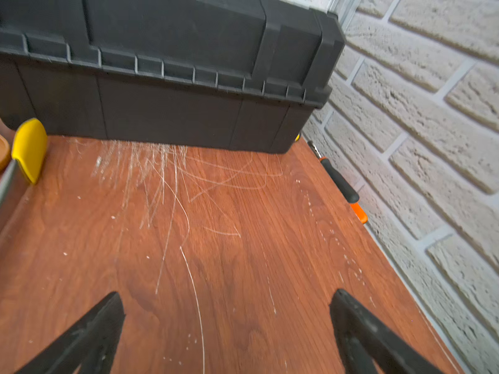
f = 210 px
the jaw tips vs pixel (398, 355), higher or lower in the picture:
Higher
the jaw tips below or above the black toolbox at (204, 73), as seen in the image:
Below
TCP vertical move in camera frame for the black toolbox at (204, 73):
Up
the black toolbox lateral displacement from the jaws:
2.9 cm left
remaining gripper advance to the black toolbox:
19.3 cm
